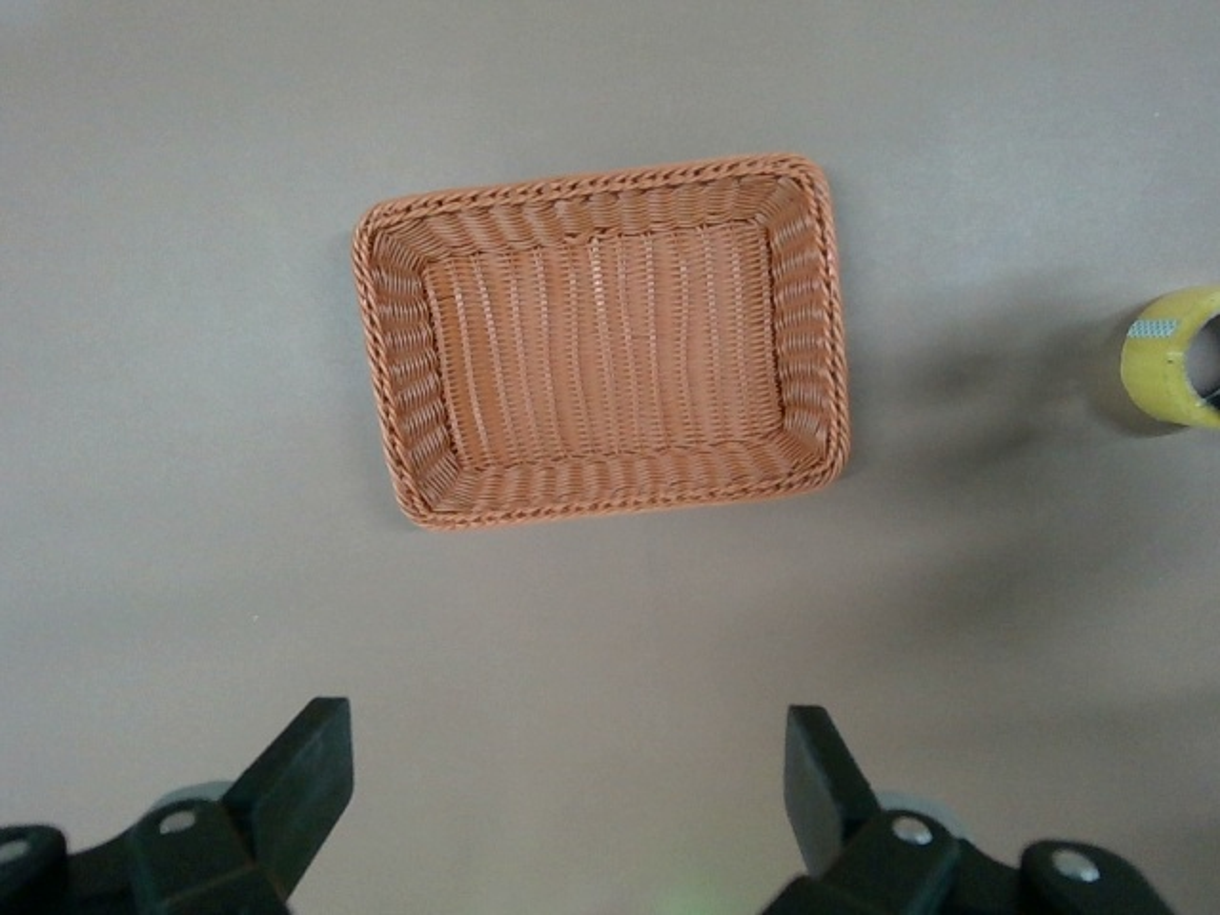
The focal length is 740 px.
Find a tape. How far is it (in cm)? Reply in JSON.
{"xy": [1158, 342], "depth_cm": 56.0}
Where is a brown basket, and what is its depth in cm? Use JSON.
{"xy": [616, 342], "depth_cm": 59.5}
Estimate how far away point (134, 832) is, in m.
0.10
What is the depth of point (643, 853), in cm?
68.0
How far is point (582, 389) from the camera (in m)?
0.60
